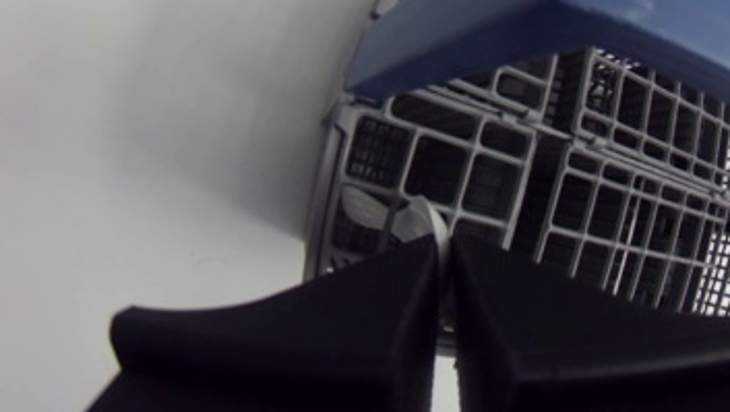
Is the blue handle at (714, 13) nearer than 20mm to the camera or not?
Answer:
no
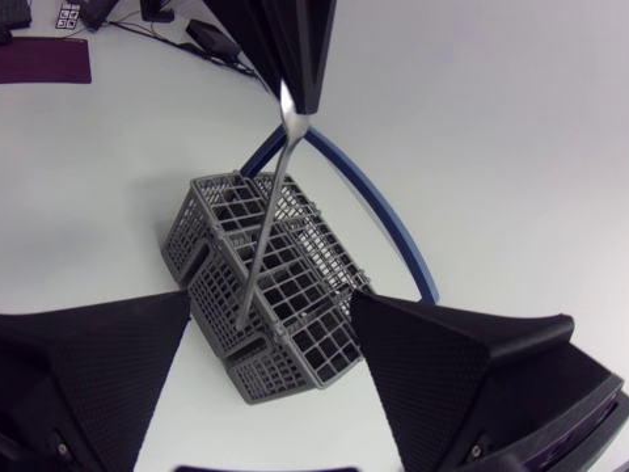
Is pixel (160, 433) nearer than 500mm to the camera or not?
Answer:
yes
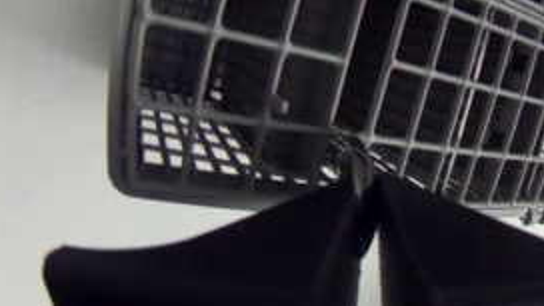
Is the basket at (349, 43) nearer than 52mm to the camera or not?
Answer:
no
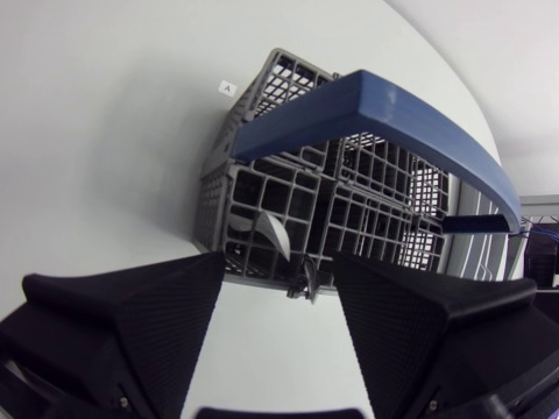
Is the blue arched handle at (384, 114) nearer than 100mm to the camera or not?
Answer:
yes
